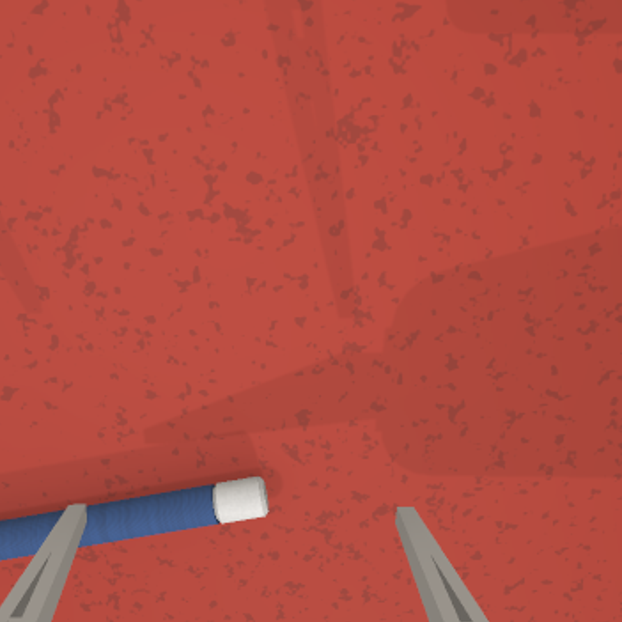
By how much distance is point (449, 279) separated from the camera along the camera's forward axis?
0.130 meters

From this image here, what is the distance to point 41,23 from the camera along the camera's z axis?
102 millimetres

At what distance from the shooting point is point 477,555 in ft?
0.512

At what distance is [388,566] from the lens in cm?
15.5

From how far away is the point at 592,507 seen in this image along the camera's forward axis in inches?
6.08

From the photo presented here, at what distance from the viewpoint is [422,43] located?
4.43 inches

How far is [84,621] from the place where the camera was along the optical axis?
15.1 cm

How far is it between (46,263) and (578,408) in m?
0.130

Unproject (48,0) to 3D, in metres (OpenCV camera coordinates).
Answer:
(-0.051, -0.061, 0.101)

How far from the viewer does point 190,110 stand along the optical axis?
0.111 metres

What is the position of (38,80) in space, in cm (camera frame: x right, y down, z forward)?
(-5.6, -4.7, 10.5)
